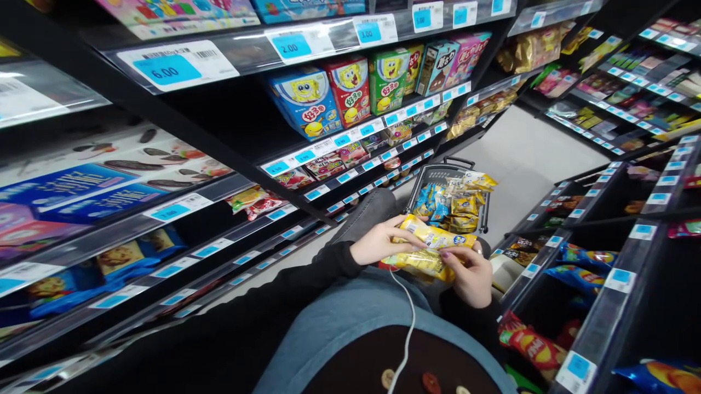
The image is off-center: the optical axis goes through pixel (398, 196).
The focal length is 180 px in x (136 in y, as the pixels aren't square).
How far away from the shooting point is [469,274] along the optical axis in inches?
9.65

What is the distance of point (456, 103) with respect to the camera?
28.81 inches

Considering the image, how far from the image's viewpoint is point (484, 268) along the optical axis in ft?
0.834

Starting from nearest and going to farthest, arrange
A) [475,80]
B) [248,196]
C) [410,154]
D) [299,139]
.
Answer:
1. [299,139]
2. [248,196]
3. [475,80]
4. [410,154]

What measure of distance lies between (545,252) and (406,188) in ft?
2.741

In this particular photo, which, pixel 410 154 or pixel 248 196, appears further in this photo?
pixel 410 154

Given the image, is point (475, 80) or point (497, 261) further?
point (497, 261)

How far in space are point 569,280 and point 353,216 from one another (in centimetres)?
84.4

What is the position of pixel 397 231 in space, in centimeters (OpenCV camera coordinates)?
(-0.1, 7.0, 26.2)

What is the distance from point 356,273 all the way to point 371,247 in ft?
0.165

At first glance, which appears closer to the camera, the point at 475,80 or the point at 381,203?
the point at 381,203

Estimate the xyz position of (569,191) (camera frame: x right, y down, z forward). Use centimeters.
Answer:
(128.6, -3.6, 131.3)

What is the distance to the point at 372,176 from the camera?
2.894ft

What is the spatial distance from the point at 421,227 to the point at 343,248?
0.124 m

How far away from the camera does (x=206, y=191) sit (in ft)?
1.105

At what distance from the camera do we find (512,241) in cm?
109.8

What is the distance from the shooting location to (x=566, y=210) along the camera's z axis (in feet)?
3.719

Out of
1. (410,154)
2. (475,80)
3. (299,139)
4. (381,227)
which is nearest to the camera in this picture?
(381,227)

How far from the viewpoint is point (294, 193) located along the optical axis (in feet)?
1.740

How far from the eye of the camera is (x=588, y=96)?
133.6 cm

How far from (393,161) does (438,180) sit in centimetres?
35.6

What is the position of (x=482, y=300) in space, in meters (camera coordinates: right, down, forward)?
(0.113, 0.186, 0.236)

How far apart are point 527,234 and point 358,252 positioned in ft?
4.207
